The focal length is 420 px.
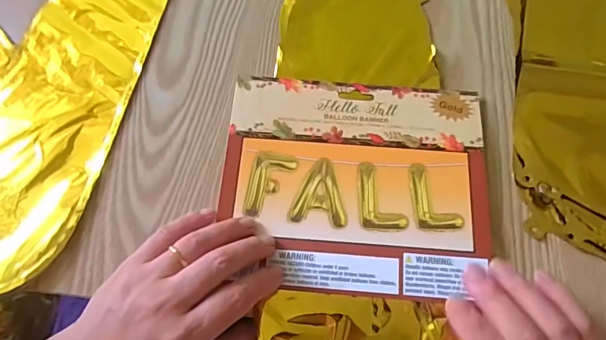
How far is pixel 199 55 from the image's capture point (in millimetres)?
348

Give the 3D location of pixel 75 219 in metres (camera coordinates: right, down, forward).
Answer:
(-0.160, 0.035, 0.294)

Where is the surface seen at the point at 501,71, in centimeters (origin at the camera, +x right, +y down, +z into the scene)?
(16.5, -8.2, 34.9)

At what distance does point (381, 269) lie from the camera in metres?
0.285

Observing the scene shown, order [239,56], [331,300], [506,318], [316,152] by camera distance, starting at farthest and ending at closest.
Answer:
[239,56], [316,152], [331,300], [506,318]

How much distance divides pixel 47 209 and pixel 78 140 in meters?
0.056

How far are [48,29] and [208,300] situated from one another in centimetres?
27.2

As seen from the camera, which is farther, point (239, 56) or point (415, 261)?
point (239, 56)

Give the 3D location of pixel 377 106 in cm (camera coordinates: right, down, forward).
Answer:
(5.9, -5.0, 33.0)

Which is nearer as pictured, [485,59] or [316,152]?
[316,152]

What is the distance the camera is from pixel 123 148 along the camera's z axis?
1.042 ft

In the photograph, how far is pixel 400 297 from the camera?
28.0cm

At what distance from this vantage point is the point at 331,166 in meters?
0.311

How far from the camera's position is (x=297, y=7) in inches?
14.34

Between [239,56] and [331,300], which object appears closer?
[331,300]

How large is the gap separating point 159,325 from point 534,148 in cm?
29.2

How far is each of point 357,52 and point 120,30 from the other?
7.85 inches

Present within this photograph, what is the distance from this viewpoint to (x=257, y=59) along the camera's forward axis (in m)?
0.348

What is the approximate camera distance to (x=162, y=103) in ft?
1.086

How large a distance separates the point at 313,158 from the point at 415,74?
11.2 centimetres

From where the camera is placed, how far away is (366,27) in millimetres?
358

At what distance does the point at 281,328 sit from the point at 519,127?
0.236 m

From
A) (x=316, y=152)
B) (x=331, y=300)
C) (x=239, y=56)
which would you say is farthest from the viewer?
(x=239, y=56)
